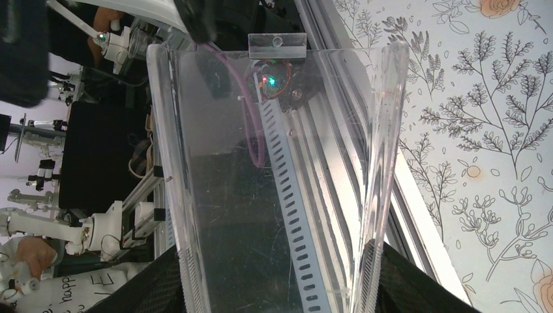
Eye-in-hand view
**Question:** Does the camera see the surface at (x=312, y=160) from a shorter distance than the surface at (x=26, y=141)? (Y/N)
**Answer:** Y

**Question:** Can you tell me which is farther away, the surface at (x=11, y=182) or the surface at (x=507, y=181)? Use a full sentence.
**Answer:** Of the surface at (x=11, y=182) and the surface at (x=507, y=181), the camera is farther from the surface at (x=11, y=182).

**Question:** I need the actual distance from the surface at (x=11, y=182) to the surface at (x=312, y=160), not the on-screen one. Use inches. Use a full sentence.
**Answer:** The 3D distance between the surface at (x=11, y=182) and the surface at (x=312, y=160) comes to 141.2 inches.

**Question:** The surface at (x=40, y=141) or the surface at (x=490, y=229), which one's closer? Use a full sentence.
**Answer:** Between the surface at (x=490, y=229) and the surface at (x=40, y=141), the one that comes first in depth is the surface at (x=490, y=229).

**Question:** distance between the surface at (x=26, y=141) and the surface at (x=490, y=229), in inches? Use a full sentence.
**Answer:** The distance of the surface at (x=26, y=141) from the surface at (x=490, y=229) is about 147.7 inches.

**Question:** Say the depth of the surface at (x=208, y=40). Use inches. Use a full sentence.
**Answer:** Seen from the camera, the surface at (x=208, y=40) lies at a depth of 12.2 inches.

